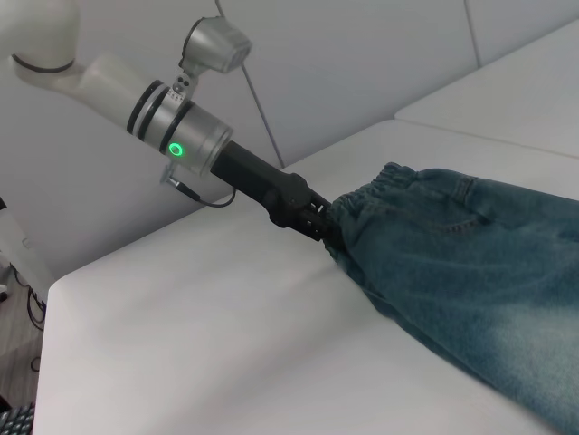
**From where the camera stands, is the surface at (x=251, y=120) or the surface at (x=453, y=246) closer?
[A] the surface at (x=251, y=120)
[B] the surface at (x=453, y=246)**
B

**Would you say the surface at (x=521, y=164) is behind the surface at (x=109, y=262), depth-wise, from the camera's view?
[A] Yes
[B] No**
B

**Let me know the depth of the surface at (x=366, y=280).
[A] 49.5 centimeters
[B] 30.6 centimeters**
A

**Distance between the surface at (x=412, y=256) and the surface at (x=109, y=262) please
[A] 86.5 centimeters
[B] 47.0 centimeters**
B

